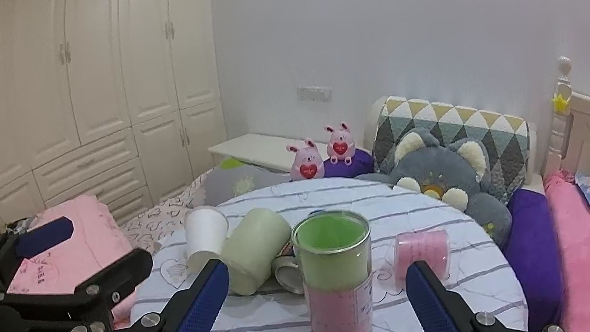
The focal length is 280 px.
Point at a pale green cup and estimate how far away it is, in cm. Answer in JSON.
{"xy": [337, 238], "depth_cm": 25.6}
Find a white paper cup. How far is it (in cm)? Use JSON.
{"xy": [205, 224], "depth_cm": 37.2}
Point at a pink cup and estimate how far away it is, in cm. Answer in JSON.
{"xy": [426, 246], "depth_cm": 31.6}
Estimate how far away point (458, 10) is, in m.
0.878
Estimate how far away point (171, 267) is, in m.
0.371
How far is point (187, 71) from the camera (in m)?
1.759
